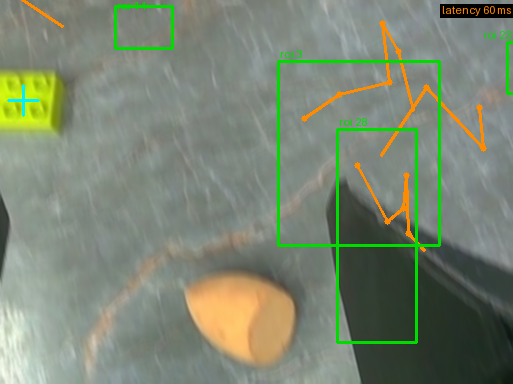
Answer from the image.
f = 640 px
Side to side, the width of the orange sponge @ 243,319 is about 3.9 centimetres.
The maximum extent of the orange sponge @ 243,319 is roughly 5.6 centimetres.
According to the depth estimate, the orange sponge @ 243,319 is 29.9 centimetres from the camera.
